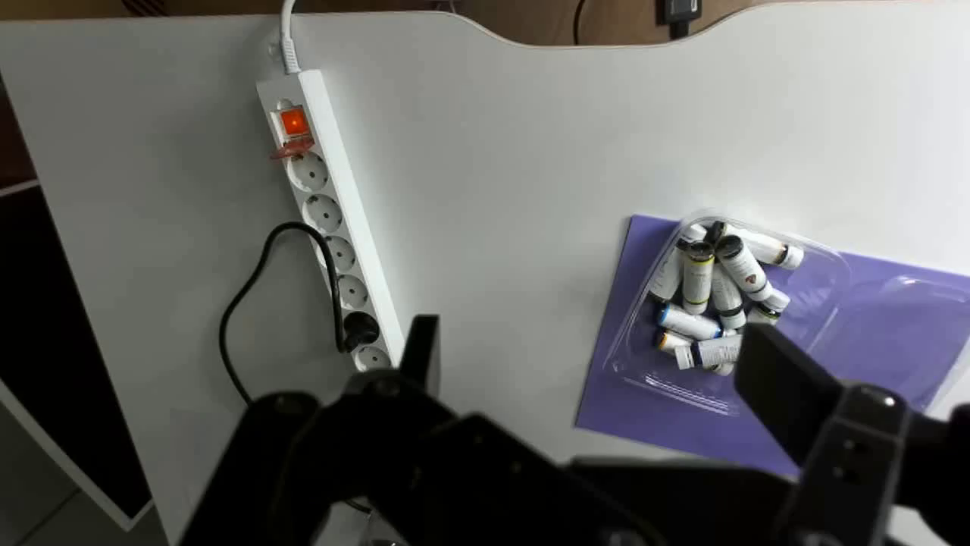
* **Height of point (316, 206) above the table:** 0.028 m
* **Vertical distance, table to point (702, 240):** 0.027 m
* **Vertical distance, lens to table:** 0.517 m
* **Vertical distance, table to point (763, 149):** 0.000 m
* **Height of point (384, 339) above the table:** 0.031 m
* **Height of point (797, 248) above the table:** 0.020 m
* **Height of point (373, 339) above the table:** 0.035 m
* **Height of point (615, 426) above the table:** 0.000 m
